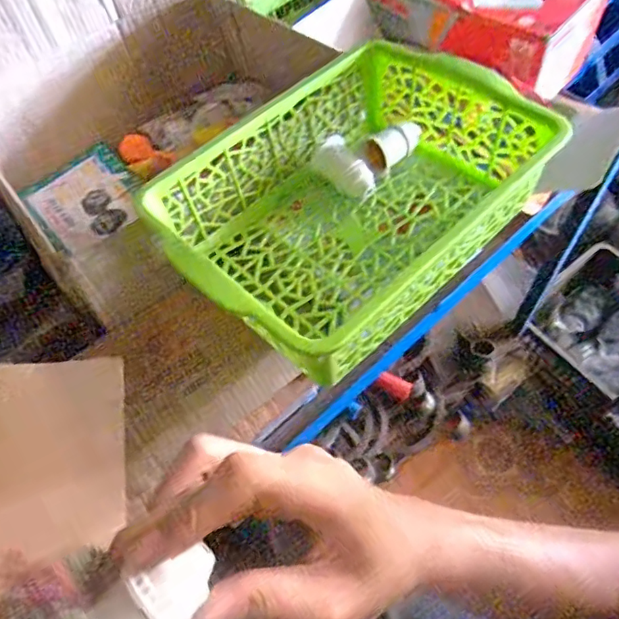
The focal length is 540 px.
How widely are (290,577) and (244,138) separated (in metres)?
0.35

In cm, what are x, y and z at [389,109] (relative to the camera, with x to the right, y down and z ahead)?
(7.9, -19.8, 53.1)

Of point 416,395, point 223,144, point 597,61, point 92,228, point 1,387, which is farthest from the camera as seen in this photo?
point 597,61

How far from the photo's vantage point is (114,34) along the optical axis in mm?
621

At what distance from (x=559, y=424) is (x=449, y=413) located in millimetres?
270

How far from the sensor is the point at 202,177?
1.480 feet

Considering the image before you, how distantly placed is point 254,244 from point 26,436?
0.24m

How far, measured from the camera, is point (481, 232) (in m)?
0.42

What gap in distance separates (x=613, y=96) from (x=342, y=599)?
1.34 meters

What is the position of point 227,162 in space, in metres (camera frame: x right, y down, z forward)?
(-0.071, -0.126, 0.461)

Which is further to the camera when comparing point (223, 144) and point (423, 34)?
point (423, 34)

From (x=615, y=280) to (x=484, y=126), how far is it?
31.86 inches

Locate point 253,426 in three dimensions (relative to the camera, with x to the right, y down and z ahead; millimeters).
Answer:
(-52, 108, 498)

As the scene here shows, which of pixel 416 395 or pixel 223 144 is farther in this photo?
pixel 416 395

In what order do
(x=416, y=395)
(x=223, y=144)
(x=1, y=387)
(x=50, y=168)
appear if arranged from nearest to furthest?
(x=1, y=387) < (x=223, y=144) < (x=50, y=168) < (x=416, y=395)

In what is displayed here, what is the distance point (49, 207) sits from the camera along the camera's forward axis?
1.913ft

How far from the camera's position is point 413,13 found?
2.136ft

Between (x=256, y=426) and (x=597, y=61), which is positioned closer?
(x=256, y=426)

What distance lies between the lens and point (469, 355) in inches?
42.56

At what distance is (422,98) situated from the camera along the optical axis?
1.640 ft

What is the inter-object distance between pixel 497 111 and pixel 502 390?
764 millimetres

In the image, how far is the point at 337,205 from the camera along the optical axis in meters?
0.50

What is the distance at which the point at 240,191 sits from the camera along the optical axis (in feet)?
1.59
